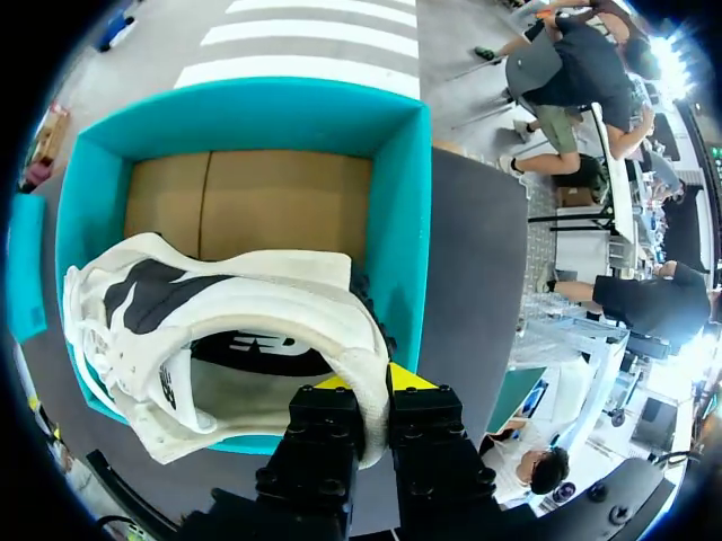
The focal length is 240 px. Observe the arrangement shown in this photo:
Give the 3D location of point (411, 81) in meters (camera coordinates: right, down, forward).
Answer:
(0.200, -1.147, 1.033)

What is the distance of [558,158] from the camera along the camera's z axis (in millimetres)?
934

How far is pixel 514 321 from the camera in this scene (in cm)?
41.0

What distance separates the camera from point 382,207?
0.776 feet

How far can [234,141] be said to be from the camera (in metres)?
0.20

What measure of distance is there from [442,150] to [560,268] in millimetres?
1873

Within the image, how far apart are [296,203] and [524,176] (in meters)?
1.73

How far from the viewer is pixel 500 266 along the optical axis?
0.38 metres

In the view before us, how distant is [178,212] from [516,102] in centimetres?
141.5

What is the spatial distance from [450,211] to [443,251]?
2.46 inches

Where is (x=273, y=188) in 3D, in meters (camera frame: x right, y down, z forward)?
(-0.121, -0.104, 0.247)

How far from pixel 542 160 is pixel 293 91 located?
1.51 metres

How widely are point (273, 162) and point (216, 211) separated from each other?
9.0 cm

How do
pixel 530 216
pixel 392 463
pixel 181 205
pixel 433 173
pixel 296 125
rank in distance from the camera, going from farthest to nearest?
pixel 530 216, pixel 392 463, pixel 433 173, pixel 181 205, pixel 296 125

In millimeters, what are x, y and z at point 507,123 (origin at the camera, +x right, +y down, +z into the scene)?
(991, -1175, 1329)

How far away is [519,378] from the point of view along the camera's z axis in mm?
804

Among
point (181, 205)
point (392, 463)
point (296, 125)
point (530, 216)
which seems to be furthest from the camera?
point (530, 216)

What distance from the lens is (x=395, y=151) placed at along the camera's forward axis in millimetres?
204

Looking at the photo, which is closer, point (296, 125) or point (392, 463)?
point (296, 125)

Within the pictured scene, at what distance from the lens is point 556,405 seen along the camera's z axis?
77.8 cm

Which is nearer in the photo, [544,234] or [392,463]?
[392,463]

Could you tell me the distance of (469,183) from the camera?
33.9cm

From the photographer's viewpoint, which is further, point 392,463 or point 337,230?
point 392,463
